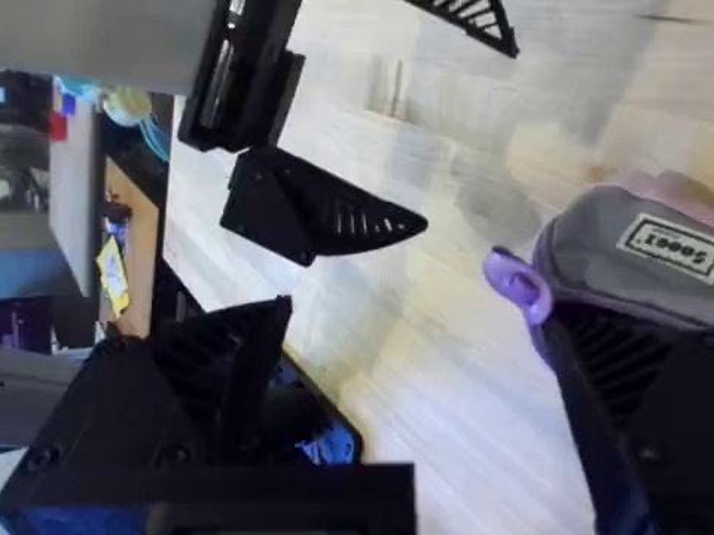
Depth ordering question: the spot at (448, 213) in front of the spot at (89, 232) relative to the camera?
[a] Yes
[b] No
a
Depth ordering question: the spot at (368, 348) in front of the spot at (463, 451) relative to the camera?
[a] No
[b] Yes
a
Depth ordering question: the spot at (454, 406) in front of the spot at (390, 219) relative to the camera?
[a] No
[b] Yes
a
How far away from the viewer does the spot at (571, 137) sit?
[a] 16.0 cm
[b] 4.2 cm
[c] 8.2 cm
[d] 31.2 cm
d
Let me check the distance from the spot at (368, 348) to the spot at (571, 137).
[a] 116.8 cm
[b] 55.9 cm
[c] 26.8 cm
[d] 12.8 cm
c
